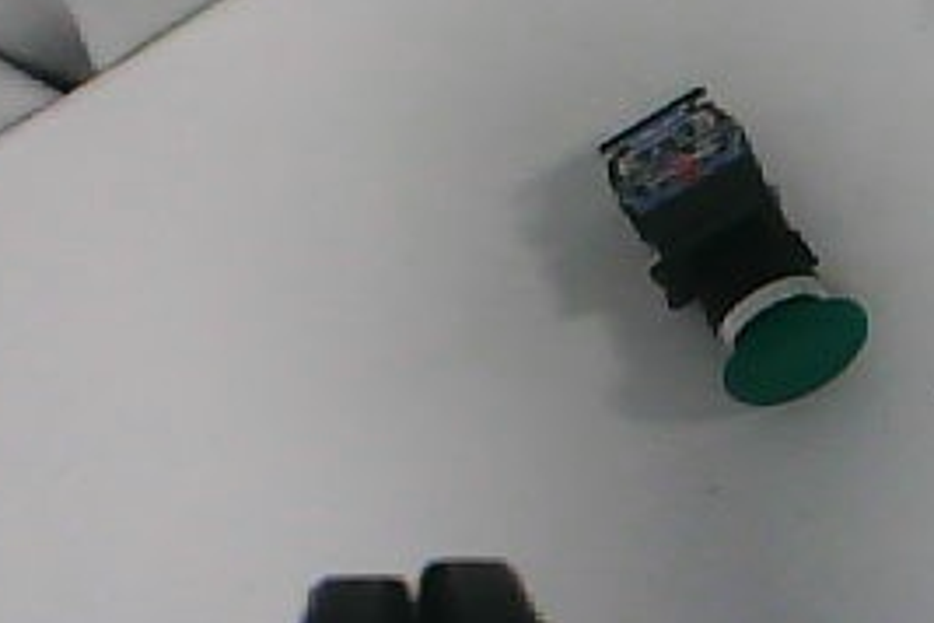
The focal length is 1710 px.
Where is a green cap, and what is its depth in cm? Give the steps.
Pixel: (806, 337)
Edges: (728, 391), (856, 305)
Size in the image = sqrt((856 - 728)**2 + (391 - 305)**2) = 154 px
Physical size ~ 3.8 cm
Distance from the camera = focal length * physical size / size in the image = 1710 * 3.8 / 154 = 42.2 cm
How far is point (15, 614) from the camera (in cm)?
48.2
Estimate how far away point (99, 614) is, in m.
0.47
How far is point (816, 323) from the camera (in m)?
0.41
